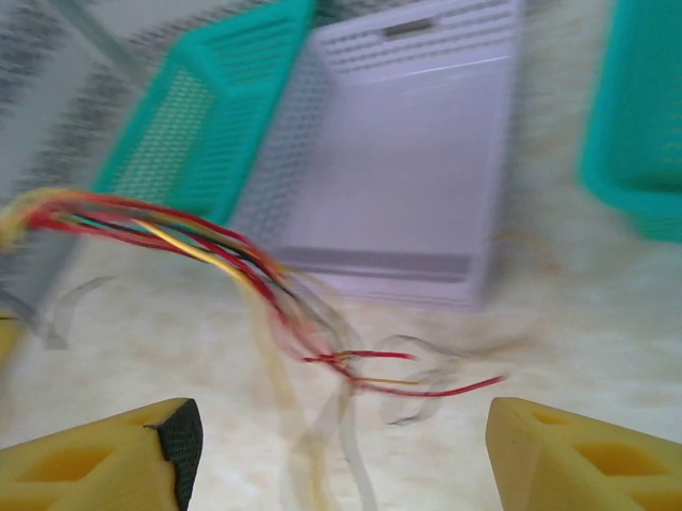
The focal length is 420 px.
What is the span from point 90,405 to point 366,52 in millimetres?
563

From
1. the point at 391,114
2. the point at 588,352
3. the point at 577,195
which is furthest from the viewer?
the point at 391,114

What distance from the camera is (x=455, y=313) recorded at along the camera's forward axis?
370mm

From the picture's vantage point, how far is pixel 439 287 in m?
0.30

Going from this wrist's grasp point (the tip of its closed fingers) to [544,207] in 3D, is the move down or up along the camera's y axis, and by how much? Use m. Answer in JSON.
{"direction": "up", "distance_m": 0.083}

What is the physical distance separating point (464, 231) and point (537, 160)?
0.10m

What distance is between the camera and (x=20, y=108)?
0.67m

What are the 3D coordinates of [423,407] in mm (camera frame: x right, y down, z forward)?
(68, 122, 346)

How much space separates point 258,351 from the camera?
446 mm

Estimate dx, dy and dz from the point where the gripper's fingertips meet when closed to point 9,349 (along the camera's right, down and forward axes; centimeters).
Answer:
(-18.5, 1.5, 13.7)

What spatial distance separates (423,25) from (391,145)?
13.7 centimetres

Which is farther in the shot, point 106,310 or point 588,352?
point 106,310

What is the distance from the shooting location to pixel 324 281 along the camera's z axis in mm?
448

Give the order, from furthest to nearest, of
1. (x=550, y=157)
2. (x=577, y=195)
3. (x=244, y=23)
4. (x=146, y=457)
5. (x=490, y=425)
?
(x=244, y=23) → (x=550, y=157) → (x=577, y=195) → (x=490, y=425) → (x=146, y=457)

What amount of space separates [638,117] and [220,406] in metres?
0.47

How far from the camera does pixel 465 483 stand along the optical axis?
30.9cm

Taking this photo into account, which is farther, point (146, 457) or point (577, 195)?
point (577, 195)

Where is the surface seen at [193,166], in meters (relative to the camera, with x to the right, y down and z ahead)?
(-0.229, -0.145, 0.648)

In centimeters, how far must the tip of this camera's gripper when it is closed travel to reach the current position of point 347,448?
29.4

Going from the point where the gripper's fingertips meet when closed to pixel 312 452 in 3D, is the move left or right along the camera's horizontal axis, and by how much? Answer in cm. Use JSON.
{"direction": "left", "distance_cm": 2.6}

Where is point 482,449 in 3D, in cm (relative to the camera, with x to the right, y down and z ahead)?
(10.6, 14.3, 31.4)

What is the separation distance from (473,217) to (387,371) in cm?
16.6

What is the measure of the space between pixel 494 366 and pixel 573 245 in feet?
0.40

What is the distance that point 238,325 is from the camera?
1.556 feet

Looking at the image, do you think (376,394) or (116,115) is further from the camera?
(116,115)

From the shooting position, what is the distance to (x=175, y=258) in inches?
22.82

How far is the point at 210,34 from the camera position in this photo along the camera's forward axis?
622 mm
